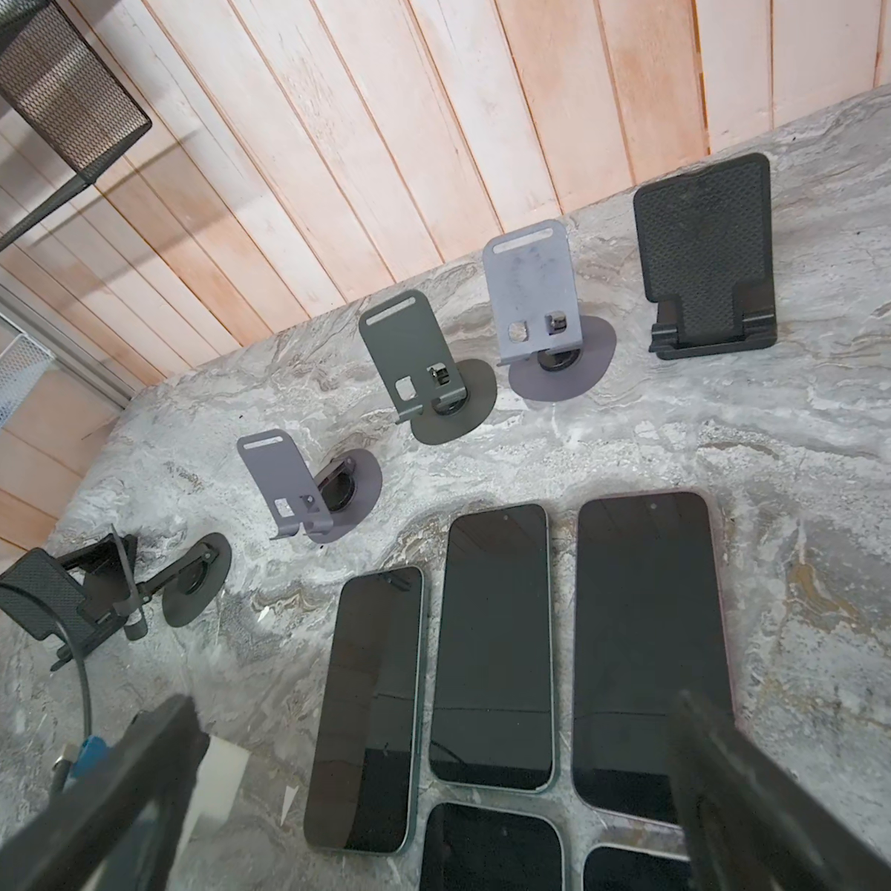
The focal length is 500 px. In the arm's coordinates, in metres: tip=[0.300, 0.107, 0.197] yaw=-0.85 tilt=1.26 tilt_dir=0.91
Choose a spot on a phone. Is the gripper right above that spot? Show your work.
Phone: pixel (491, 725)
Going straight down, the gripper lands at: (652, 842)
Offset right in the picture ≈ -0.071 m
Offset up in the picture ≈ 0.050 m
Picture right, in the arm's axes = (cos(yaw), sin(yaw)) = (cos(-0.85), sin(-0.85)) = (0.660, -0.751)
Picture up, in the arm's axes = (-sin(yaw), cos(yaw)) = (0.751, 0.660)
Move = offset right · picture right + offset up · picture up = -0.071 · (0.660, -0.751) + 0.050 · (0.751, 0.660) = (-0.009, 0.086) m
New position = tip + move = (0.300, 0.107) + (-0.009, 0.086) = (0.291, 0.193) m
Distance to move = √((-0.009)² + 0.086²) = 0.086 m
Lined up (within 0.02 m)? 0.086 ≥ 0.02, so no
